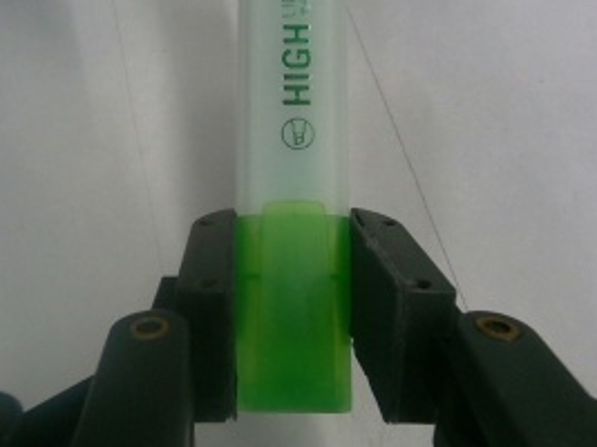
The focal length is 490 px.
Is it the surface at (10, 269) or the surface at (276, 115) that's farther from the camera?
surface at (10, 269)
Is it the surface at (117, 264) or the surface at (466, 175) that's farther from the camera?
surface at (466, 175)
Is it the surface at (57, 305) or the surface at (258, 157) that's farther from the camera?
surface at (57, 305)
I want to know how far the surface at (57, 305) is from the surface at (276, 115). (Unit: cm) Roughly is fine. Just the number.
10
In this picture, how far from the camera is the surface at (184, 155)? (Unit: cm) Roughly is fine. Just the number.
17
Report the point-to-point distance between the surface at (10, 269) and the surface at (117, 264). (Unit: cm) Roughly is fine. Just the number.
3
